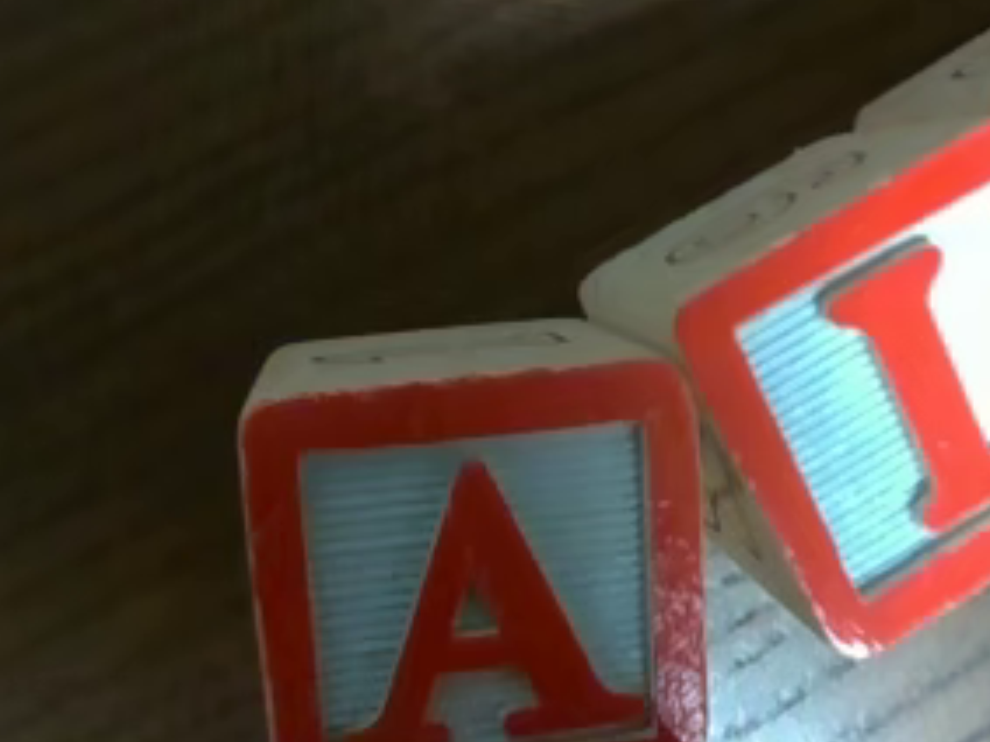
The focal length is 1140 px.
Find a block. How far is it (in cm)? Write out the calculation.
Location: (467, 460)
Edges: (252, 591), (702, 548)
Size in pixels = sqrt((702 - 252)^2 + (591 - 548)^2) = 452 px
Real size ≈ 3.0 cm
Depth = focal length * real size / size in pixels = 1140 * 3.0 / 452 = 7.6 cm
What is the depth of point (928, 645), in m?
0.120
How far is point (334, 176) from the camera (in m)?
0.098
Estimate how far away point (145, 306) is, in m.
0.096
